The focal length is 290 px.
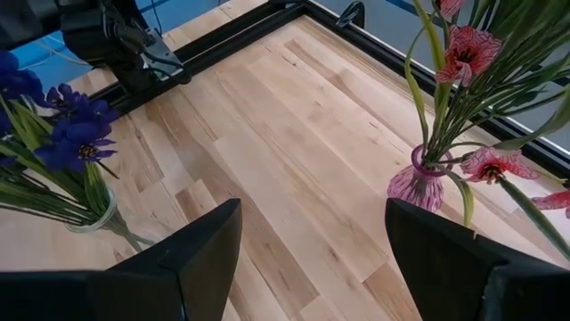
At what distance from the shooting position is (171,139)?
48.0cm

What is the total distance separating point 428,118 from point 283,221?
26.5 centimetres

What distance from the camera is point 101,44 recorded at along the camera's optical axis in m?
0.418

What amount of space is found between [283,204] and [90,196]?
0.220 meters

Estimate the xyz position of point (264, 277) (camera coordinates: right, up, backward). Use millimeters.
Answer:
(-31, -138, -342)

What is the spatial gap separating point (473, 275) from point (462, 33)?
0.136 meters

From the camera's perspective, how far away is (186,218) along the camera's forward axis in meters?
0.398

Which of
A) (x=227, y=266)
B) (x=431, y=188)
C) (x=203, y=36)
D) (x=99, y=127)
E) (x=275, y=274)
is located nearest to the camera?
(x=227, y=266)

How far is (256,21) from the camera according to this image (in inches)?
24.26

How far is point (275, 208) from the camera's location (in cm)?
38.8

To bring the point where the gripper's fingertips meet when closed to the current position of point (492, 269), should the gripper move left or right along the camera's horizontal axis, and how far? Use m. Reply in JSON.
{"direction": "right", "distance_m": 0.031}

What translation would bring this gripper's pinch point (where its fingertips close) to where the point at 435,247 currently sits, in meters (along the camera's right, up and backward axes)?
(0.028, -0.004, 0.033)

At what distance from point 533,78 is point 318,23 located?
513 mm

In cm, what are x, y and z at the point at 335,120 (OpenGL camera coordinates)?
(7.1, 6.2, -45.2)

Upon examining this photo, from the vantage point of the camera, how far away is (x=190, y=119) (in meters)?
0.500

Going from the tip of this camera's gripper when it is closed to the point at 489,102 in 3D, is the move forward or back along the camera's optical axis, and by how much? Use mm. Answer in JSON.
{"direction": "forward", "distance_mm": 49}

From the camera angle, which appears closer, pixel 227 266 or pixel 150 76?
pixel 227 266

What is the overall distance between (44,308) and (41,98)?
0.212 m

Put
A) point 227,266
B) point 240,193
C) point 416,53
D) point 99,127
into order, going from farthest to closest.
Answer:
point 416,53, point 240,193, point 99,127, point 227,266

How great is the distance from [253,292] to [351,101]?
0.317 meters

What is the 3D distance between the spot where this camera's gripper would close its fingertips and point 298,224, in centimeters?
27.0

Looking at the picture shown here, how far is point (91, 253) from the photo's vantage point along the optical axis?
389 millimetres

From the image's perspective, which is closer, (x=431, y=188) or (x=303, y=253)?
(x=431, y=188)

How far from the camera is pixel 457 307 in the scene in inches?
2.67

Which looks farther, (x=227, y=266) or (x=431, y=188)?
(x=431, y=188)

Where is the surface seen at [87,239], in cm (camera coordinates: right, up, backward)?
(-28.4, -11.0, -40.2)

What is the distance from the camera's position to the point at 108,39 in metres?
0.415
